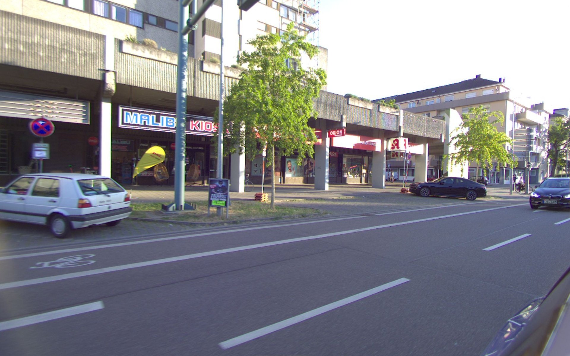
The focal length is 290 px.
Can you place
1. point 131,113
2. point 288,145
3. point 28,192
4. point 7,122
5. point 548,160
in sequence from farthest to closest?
1. point 548,160
2. point 7,122
3. point 131,113
4. point 288,145
5. point 28,192

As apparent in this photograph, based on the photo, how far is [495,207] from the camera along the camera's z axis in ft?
47.2

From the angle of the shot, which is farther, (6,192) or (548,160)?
(548,160)

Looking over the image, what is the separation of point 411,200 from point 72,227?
16.0 m

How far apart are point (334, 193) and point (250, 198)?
6.43m

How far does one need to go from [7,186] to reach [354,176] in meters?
29.0

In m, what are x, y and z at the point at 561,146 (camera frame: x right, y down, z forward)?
(64.17, -6.19, 67.45)

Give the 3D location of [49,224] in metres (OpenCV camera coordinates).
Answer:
(-5.43, 1.13, 6.92)

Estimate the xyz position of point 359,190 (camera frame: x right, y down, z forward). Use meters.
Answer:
(5.84, 1.13, 21.90)

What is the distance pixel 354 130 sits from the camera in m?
28.9

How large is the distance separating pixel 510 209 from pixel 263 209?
11.4 m

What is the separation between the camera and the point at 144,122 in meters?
14.7

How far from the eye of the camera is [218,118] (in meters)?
11.9

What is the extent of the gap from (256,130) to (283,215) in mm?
3004

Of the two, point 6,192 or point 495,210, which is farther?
point 495,210

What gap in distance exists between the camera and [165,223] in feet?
28.3

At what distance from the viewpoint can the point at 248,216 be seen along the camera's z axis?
990 centimetres

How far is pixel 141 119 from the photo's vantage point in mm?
14626

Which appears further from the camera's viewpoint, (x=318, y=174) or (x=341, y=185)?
(x=341, y=185)

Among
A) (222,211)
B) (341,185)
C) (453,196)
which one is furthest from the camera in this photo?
(341,185)

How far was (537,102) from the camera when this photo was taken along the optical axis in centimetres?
5680

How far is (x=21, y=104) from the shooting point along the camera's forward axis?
1207 centimetres

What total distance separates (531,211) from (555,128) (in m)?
67.0
